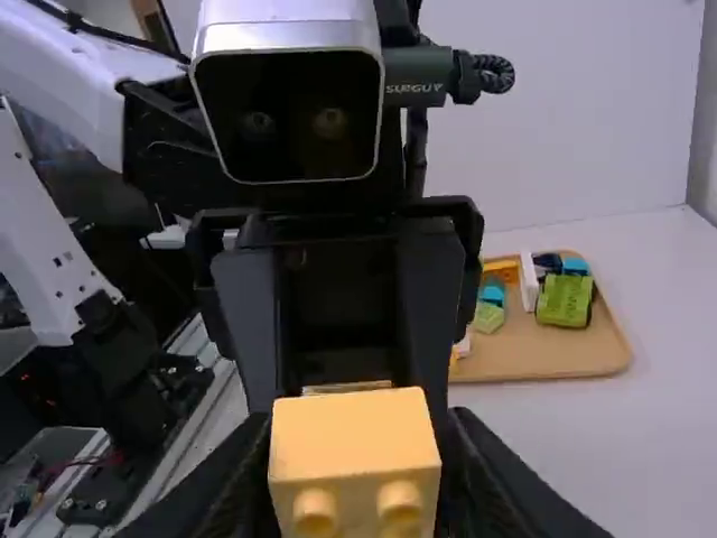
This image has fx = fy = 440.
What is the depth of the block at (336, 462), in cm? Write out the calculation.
Real size: about 3.1 cm
Edges: (269, 462), (440, 462)
Size in pixels = 440 - 269 = 171 px
Depth = focal length * real size / size in pixels = 440 * 3.1 / 171 = 8.0 cm
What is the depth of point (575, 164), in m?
0.72
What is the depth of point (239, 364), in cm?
11.2
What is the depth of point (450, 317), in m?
0.12
